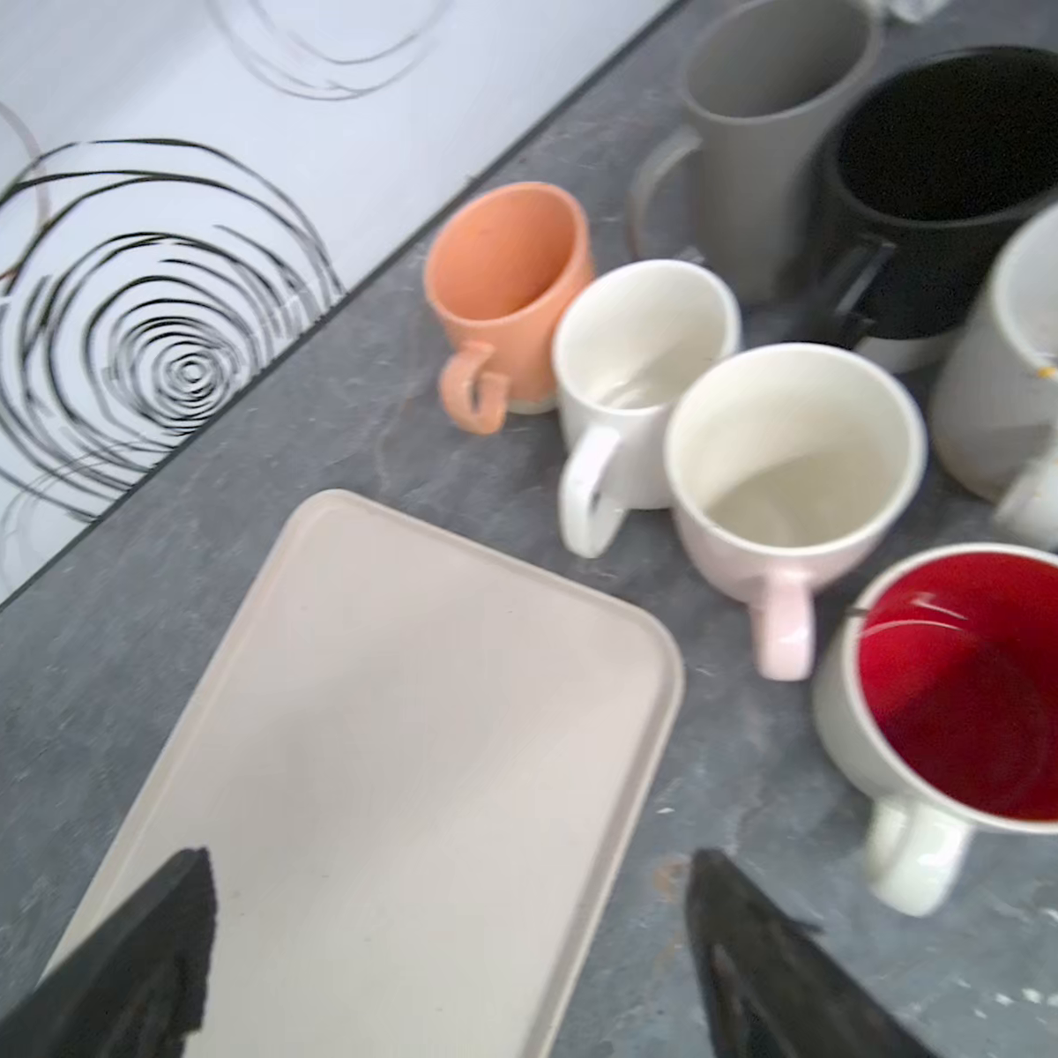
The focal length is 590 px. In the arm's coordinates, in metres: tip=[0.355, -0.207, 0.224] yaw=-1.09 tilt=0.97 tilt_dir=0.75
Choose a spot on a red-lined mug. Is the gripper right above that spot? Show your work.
Red-lined mug: at (1012, 686)
Going straight down, the gripper lands at: (612, 857)
Error right in the picture: about 0.168 m
Error up in the picture: about 0.058 m
Picture right, in the arm's axes = (cos(yaw), sin(yaw)) = (cos(-1.09), sin(-1.09)) = (0.462, -0.887)
Picture up, in the arm's axes = (-sin(yaw), cos(yaw)) = (0.887, 0.462)
Move = error right * picture right + error up * picture up = 0.168 * (0.462, -0.887) + 0.058 * (0.887, 0.462) = (0.129, -0.122) m
Goal = tip + move = (0.355, -0.207) + (0.129, -0.122) = (0.484, -0.329) m
Length of the move = sqrt(0.129^2 + (-0.122)^2) = 0.178 m
Lined up (within 0.02 m)? 0.178 >= 0.02, so no
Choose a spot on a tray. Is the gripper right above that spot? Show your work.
Tray: at (388, 733)
Going straight down, the gripper lands at: (612, 857)
Error right in the picture: about -0.118 m
Error up in the picture: about 0.061 m
Picture right, in the arm's axes = (cos(yaw), sin(yaw)) = (cos(-1.09), sin(-1.09)) = (0.462, -0.887)
Picture up, in the arm's axes = (-sin(yaw), cos(yaw)) = (0.887, 0.462)
Move = error right * picture right + error up * picture up = -0.118 * (0.462, -0.887) + 0.061 * (0.887, 0.462) = (0.000, 0.133) m
Goal = tip + move = (0.355, -0.207) + (0.000, 0.133) = (0.355, -0.074) m
Length of the move = sqrt(0.000^2 + 0.133^2) = 0.133 m
Lined up (within 0.02 m)? 0.133 >= 0.02, so no
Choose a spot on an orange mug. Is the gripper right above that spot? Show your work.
Orange mug: at (502, 265)
Going straight down, the gripper lands at: (612, 857)
Error right in the picture: about -0.020 m
Error up in the picture: about 0.301 m
Picture right, in the arm's axes = (cos(yaw), sin(yaw)) = (cos(-1.09), sin(-1.09)) = (0.462, -0.887)
Picture up, in the arm's axes = (-sin(yaw), cos(yaw)) = (0.887, 0.462)
Move = error right * picture right + error up * picture up = -0.020 * (0.462, -0.887) + 0.301 * (0.887, 0.462) = (0.258, 0.157) m
Goal = tip + move = (0.355, -0.207) + (0.258, 0.157) = (0.613, -0.050) m
Length of the move = sqrt(0.258^2 + 0.157^2) = 0.302 m
Lined up (within 0.02 m)? 0.302 >= 0.02, so no
